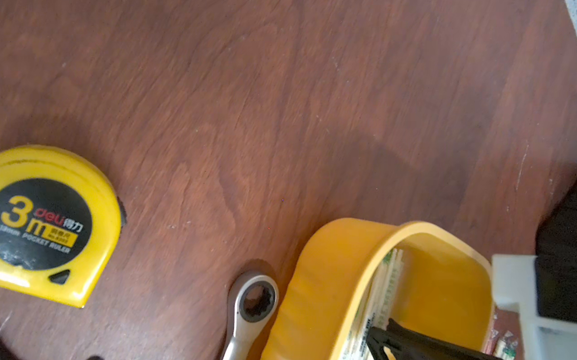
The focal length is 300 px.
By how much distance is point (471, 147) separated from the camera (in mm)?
327

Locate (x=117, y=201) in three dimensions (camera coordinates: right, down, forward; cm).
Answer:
(-7.4, 0.9, 12.4)

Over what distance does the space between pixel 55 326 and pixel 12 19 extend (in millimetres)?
130

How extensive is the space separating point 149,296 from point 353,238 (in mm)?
121

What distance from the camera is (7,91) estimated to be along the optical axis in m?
0.116

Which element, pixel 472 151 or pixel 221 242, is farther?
pixel 472 151

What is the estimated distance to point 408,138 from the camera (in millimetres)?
268

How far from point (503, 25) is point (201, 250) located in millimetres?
358

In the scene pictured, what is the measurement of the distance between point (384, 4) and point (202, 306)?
23.4 centimetres

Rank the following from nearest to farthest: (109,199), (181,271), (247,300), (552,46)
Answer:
(109,199)
(181,271)
(247,300)
(552,46)

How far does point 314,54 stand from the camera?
0.666 feet

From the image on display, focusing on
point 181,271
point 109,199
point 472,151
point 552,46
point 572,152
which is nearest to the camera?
point 109,199

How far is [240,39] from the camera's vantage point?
0.566 ft

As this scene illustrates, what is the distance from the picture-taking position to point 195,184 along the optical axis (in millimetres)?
167

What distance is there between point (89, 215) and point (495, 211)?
408mm

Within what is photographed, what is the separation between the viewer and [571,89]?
44.6 centimetres

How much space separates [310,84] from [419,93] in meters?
0.114

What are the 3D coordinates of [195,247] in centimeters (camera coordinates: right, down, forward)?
(-5.5, 3.7, 17.1)

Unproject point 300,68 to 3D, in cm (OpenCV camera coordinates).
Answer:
(0.7, -6.7, 19.8)

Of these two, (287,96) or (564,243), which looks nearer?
(287,96)

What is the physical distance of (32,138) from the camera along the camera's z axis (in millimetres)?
123

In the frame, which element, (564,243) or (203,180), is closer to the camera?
(203,180)

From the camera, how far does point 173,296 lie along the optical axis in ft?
0.549
